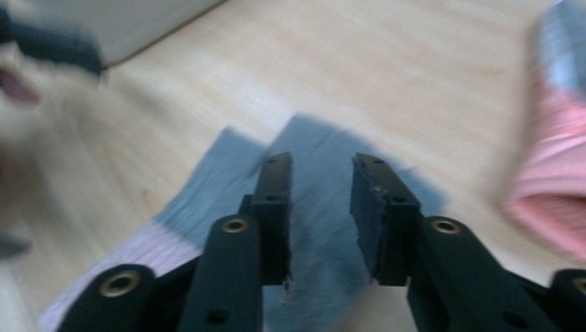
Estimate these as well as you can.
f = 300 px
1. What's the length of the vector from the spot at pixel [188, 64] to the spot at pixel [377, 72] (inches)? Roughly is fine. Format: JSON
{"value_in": 6}
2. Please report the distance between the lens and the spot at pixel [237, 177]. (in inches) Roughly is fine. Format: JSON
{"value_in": 6}
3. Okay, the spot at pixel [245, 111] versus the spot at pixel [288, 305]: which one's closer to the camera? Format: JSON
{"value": "spot at pixel [288, 305]"}
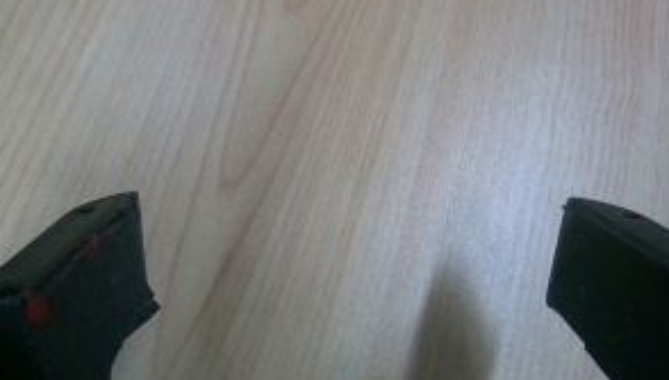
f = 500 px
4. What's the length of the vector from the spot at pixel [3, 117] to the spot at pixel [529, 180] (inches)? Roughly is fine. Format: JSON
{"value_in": 6}
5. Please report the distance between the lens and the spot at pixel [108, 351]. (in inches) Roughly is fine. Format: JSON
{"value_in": 3}
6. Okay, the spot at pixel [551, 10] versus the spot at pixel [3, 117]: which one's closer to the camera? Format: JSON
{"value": "spot at pixel [3, 117]"}
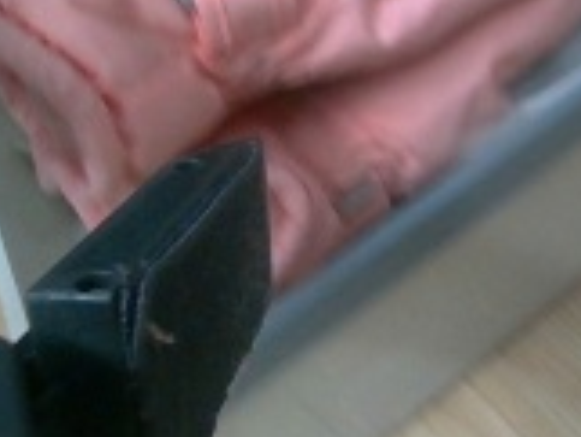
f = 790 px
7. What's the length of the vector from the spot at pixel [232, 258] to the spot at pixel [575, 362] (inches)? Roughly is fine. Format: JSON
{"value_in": 6}
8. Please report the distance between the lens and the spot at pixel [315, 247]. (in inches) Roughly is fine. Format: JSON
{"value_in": 8}
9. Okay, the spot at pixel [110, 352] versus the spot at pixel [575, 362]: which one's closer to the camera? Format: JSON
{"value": "spot at pixel [110, 352]"}
